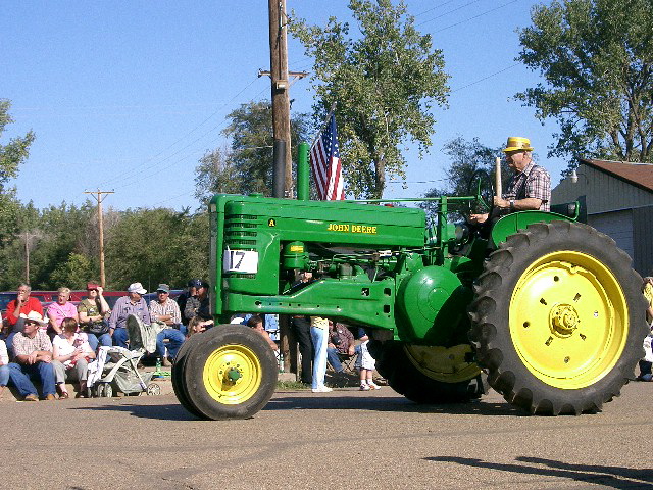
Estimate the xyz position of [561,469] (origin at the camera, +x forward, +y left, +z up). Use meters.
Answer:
(5.95, -1.38, -1.32)

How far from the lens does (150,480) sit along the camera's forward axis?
5.84m

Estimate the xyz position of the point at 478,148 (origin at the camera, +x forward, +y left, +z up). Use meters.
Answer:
(60.19, -9.03, 5.75)

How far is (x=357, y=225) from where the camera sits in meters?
9.34

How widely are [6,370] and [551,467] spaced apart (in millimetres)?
9835

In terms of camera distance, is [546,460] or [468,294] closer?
[546,460]

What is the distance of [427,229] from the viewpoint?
32.1 feet

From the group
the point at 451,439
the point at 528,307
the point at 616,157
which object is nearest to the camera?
the point at 451,439

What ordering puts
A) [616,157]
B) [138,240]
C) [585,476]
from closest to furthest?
[585,476] < [616,157] < [138,240]

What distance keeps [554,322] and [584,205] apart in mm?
1567

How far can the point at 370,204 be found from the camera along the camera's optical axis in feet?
31.6

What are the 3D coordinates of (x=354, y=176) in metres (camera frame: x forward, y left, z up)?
(45.81, -1.27, 3.13)

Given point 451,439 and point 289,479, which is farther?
point 451,439

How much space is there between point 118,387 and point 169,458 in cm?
808

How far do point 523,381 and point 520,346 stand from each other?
356mm

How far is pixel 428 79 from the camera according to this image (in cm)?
4788

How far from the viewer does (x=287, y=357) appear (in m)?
16.6

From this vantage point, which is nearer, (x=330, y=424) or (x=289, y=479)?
(x=289, y=479)

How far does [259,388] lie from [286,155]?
288 inches

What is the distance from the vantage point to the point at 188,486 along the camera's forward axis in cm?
562

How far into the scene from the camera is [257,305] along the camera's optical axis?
891cm

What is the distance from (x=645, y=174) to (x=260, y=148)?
2782 cm

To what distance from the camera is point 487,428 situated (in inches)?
313
